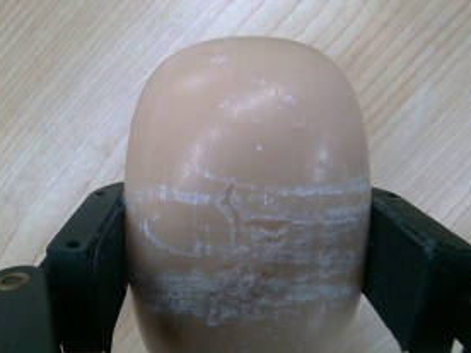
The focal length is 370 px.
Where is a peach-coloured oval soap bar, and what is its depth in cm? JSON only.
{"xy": [246, 171], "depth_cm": 6.5}
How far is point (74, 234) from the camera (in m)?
0.069
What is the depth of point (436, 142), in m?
0.140
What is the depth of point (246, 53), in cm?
6.8
